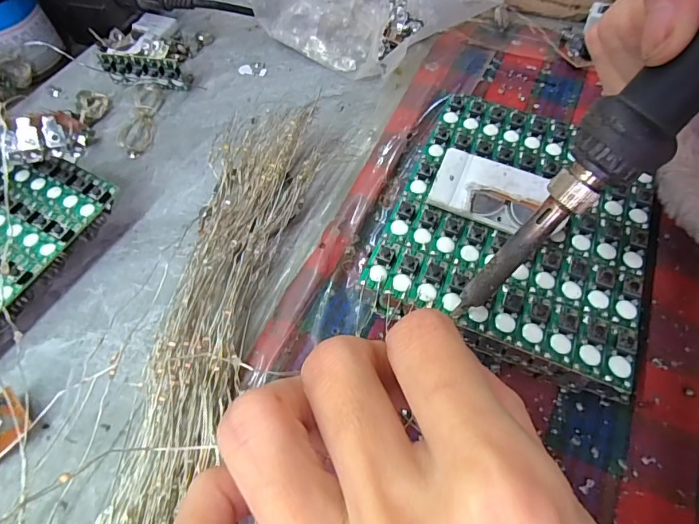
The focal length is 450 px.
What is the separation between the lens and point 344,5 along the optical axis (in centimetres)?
29.2

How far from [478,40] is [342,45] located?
0.087 meters

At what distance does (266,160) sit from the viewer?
212 millimetres

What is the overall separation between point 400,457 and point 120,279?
0.529 feet

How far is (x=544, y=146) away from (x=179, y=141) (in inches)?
7.36

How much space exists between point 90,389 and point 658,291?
234mm

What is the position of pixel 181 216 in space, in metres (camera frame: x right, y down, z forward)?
(-0.080, -0.023, 0.220)

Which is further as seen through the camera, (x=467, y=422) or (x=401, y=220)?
(x=401, y=220)

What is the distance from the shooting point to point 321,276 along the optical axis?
0.195m

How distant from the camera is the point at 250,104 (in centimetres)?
25.9

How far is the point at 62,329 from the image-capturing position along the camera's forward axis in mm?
193

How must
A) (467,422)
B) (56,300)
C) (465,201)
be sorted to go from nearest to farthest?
1. (467,422)
2. (465,201)
3. (56,300)

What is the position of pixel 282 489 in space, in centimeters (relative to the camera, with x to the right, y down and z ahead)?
(-1.2, 4.2, 8.9)

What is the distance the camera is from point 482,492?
0.240ft

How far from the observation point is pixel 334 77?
270mm

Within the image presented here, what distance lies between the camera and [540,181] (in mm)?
168

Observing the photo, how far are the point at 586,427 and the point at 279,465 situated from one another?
4.95 inches

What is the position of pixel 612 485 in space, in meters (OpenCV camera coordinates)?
(0.090, 0.075, 0.157)

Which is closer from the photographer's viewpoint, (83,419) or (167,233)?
(83,419)

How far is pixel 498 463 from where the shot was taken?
0.076 metres

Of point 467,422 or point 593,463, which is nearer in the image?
point 467,422

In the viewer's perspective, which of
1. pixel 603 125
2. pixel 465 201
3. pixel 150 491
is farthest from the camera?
pixel 465 201

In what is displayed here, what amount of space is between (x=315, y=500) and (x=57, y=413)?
13.4 cm
